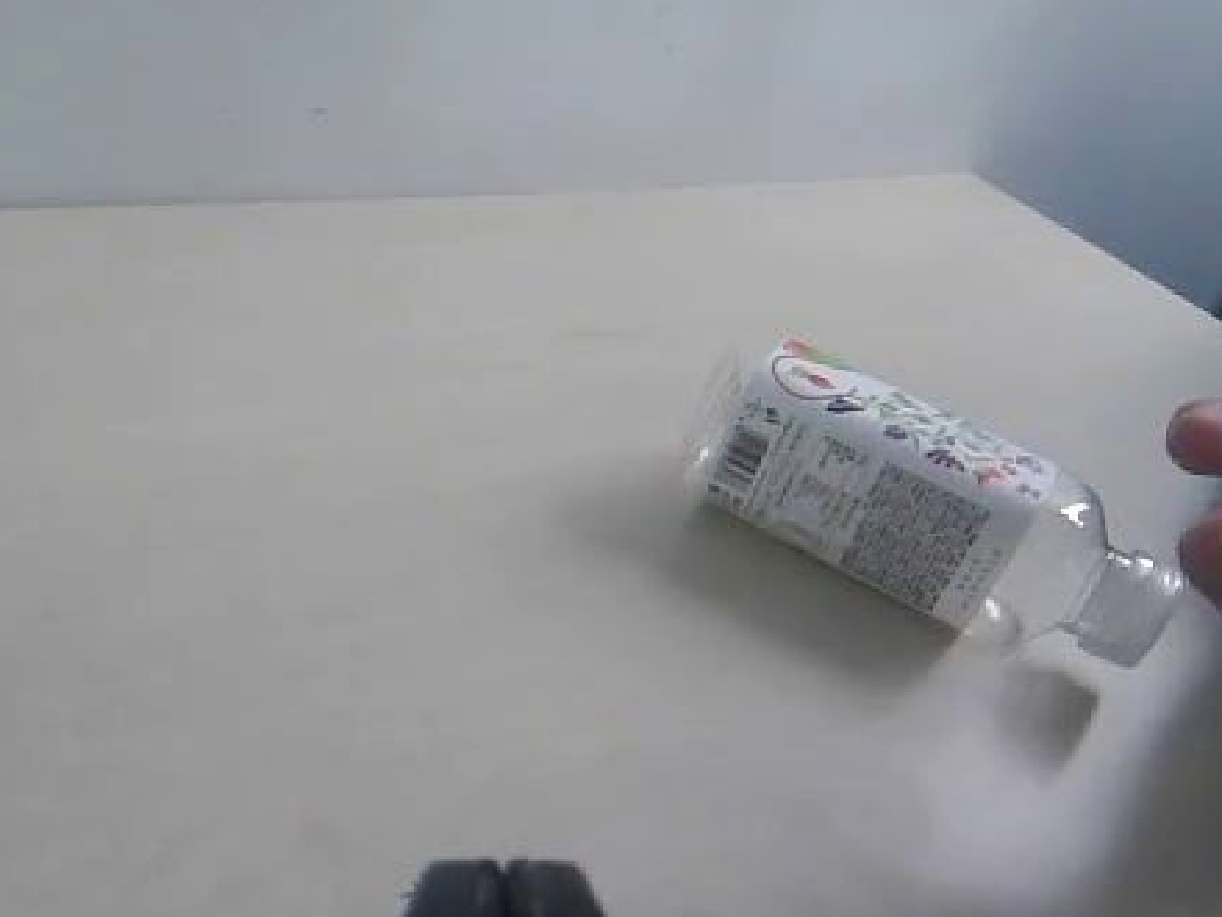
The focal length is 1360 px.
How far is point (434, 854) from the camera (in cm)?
36.5
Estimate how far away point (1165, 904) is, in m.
0.422
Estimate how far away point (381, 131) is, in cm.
66.2
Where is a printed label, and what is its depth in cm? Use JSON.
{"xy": [890, 487], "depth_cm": 48.5}
